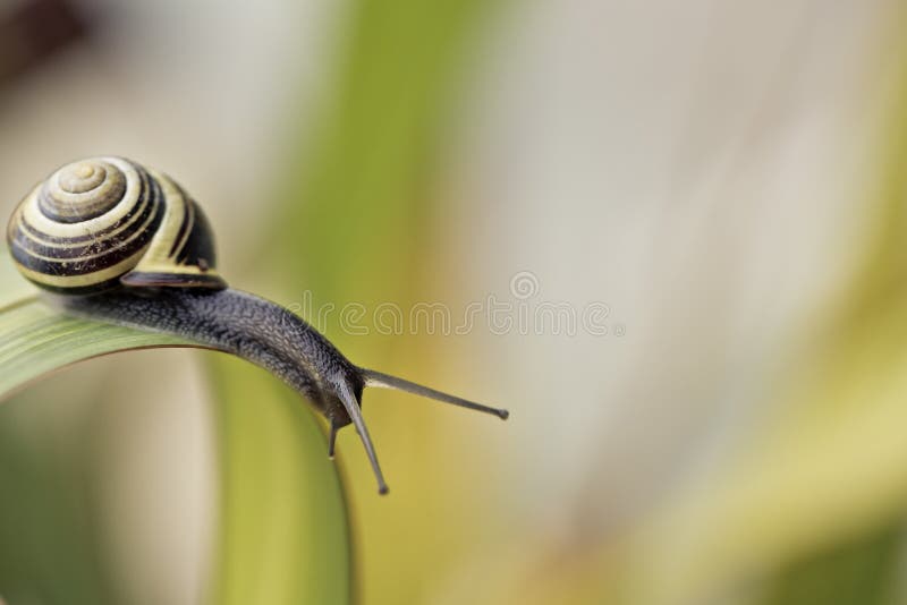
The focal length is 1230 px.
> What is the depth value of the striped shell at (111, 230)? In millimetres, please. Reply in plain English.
Looks like 120 mm.
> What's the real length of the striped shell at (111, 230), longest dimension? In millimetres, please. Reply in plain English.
I'd put the striped shell at (111, 230) at 20 mm.
